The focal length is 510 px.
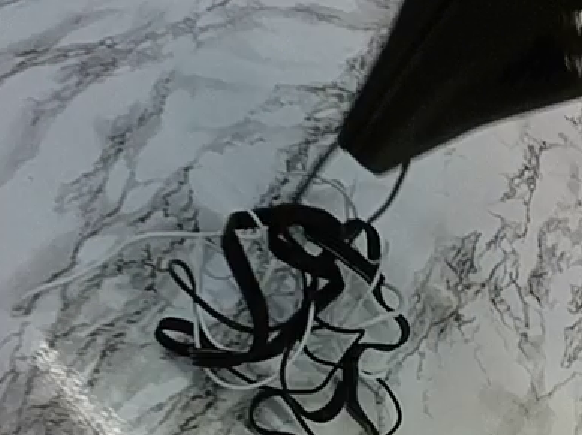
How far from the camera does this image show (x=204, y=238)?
25.9cm

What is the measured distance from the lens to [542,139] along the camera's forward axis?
1.259 ft

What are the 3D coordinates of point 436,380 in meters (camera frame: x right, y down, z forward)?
(0.073, 0.084, 0.242)

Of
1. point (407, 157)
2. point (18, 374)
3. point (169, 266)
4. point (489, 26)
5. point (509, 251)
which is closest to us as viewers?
point (489, 26)

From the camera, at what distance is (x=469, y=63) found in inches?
4.09

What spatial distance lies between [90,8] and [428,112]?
0.324m

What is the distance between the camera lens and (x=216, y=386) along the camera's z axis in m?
0.216

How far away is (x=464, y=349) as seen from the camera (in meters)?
0.255

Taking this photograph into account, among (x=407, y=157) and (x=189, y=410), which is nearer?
(x=407, y=157)

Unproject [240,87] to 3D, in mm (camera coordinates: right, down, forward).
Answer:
(-34, -86, 329)

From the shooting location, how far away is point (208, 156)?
0.290 m

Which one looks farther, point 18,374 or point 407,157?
point 18,374

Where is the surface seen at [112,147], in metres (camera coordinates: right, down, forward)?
(-0.103, -0.040, 0.277)

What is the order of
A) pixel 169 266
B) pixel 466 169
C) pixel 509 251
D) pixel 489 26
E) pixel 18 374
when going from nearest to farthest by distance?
pixel 489 26
pixel 18 374
pixel 169 266
pixel 509 251
pixel 466 169

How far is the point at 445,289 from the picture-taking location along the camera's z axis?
0.900 feet

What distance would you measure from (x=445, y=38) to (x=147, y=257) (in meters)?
0.185

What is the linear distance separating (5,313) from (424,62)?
0.209 m

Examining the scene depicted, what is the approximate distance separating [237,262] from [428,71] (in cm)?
15.4

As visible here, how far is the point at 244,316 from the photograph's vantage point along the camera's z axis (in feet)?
0.786

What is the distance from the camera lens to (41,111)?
0.280m

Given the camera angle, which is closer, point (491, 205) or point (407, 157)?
point (407, 157)

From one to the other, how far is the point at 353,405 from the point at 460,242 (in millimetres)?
126

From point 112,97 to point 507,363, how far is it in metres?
0.283
